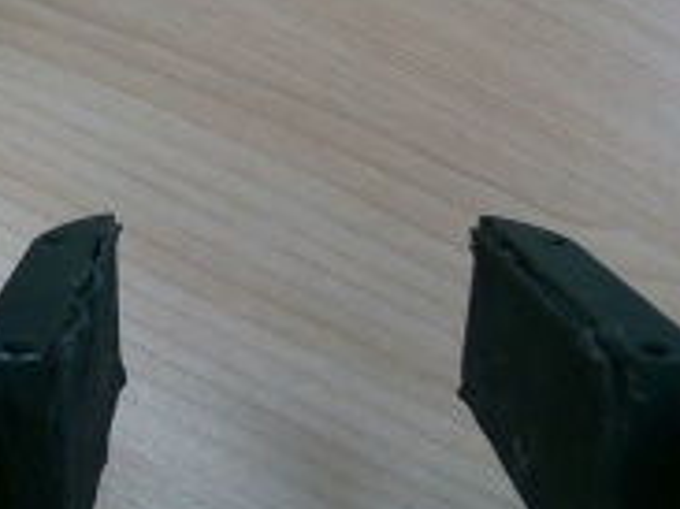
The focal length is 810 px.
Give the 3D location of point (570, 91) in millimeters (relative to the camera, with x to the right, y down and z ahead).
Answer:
(54, -39, 200)

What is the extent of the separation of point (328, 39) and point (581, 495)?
13.6 centimetres

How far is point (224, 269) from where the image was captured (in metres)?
0.155

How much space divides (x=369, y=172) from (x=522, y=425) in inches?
3.54

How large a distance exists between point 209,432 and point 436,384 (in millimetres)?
43

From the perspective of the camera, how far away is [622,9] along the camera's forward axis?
0.220 meters

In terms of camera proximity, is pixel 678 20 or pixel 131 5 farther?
pixel 678 20

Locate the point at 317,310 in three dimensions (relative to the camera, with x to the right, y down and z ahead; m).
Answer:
(-0.005, 0.011, 0.156)

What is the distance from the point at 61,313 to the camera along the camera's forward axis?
2.93 inches

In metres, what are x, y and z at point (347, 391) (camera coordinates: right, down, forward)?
(0.001, 0.025, 0.149)

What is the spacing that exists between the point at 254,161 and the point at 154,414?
0.191 ft

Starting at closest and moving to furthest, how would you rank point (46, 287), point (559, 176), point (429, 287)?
1. point (46, 287)
2. point (429, 287)
3. point (559, 176)

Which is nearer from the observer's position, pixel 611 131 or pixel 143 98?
pixel 143 98

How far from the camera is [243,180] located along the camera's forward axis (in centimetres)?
16.6

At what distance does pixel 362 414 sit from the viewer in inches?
5.81

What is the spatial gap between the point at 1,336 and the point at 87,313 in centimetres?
1.2

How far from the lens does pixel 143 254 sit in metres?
0.152

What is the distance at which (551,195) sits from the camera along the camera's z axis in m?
0.183

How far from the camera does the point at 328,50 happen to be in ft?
0.623

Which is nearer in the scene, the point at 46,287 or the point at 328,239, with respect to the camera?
the point at 46,287

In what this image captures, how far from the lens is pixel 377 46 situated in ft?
0.636

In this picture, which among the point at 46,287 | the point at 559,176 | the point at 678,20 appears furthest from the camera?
the point at 678,20

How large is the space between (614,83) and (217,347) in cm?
12.1
